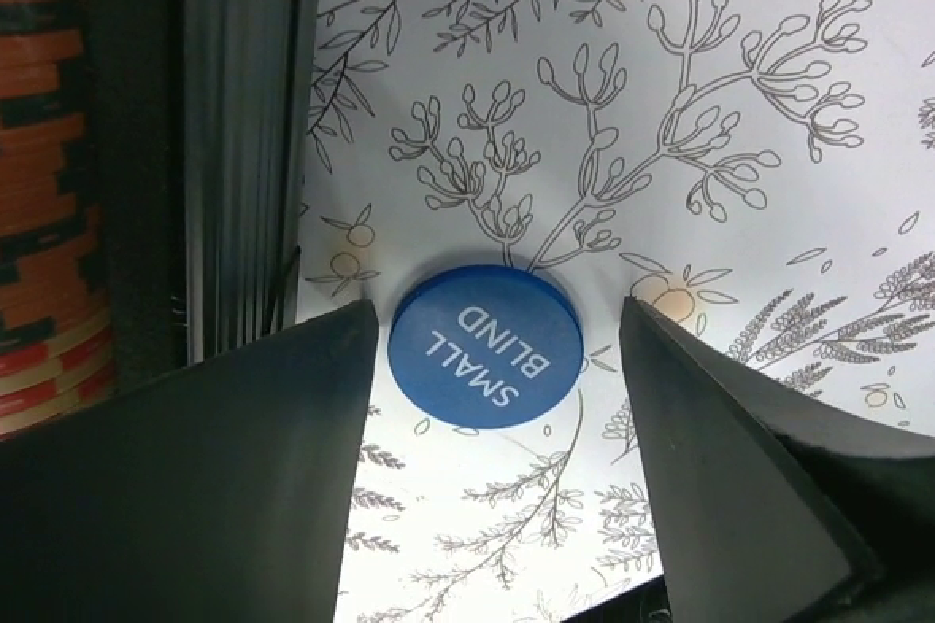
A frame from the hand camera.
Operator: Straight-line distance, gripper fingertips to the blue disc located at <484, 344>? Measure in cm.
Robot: Around 0.7 centimeters, I'd say.
